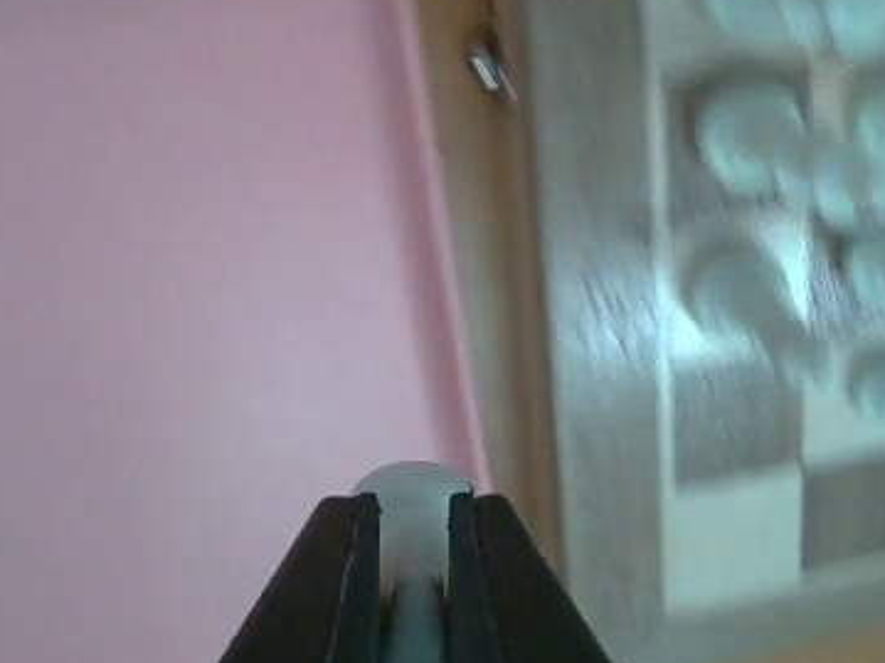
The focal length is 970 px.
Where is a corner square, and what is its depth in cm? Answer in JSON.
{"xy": [755, 508], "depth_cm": 21.1}
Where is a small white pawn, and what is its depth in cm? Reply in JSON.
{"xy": [733, 289], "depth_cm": 19.3}
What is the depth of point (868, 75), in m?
0.183
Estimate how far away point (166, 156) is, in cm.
18.6
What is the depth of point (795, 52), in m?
0.179
